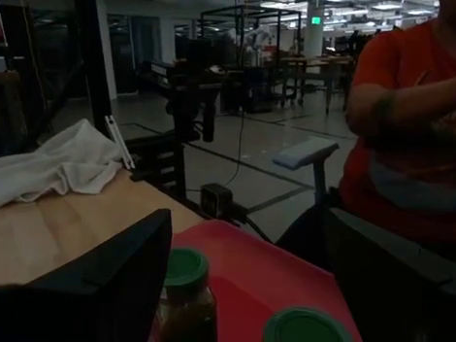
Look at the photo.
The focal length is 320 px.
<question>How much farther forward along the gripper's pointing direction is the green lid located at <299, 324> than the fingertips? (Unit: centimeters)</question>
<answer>about 4.2 cm</answer>
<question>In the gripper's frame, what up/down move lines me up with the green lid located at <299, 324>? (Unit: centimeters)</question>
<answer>8.8 cm down</answer>
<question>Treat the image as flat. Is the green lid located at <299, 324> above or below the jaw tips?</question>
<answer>below</answer>
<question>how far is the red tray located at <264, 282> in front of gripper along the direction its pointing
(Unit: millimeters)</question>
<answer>about 185 mm</answer>
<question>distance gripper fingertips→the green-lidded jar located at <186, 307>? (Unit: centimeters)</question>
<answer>about 13.4 cm</answer>
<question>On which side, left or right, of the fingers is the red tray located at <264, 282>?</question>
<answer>right</answer>
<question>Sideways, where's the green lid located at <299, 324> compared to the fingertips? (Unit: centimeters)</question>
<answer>3.4 cm to the right</answer>
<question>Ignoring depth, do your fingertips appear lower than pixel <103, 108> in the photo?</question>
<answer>yes</answer>
